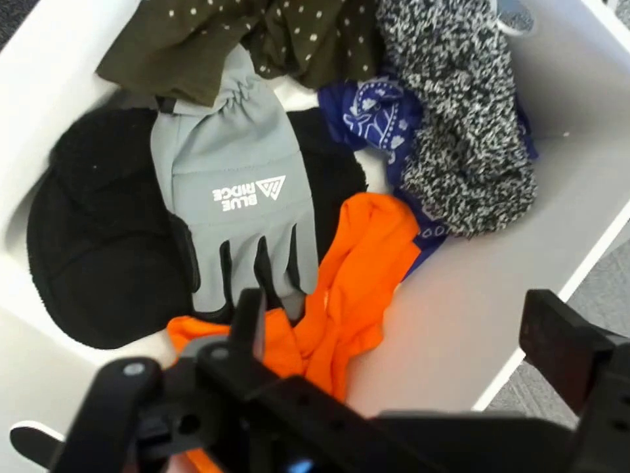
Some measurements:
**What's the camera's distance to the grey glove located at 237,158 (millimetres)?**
Depth: 320 millimetres.

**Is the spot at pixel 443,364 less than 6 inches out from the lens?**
nope

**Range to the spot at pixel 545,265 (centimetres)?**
Roughly 30.6 centimetres from the viewpoint.

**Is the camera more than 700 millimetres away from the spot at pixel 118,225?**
nope

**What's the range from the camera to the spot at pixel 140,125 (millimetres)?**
322 millimetres from the camera.

